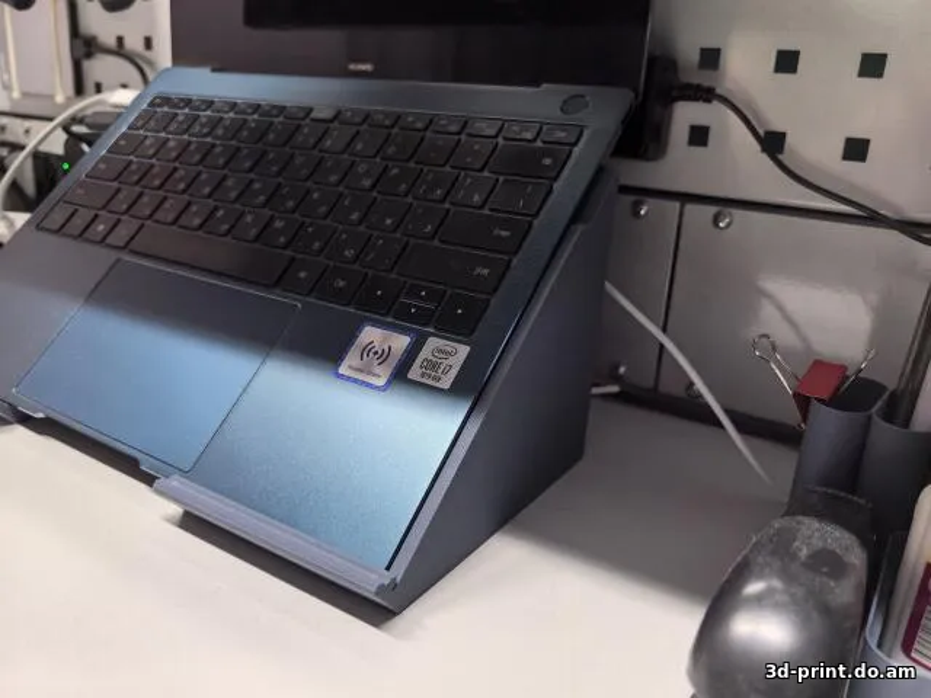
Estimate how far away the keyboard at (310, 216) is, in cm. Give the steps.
Endpoints: (67, 192), (532, 230)
Physical size: about 21.1 cm
Size in the image = sqrt((532 - 67)^2 + (230 - 192)^2) = 467 px
Focal length: about 730 px
Distance from the camera = focal length * physical size / size in the image = 730 * 21.1 / 467 = 33.0 cm
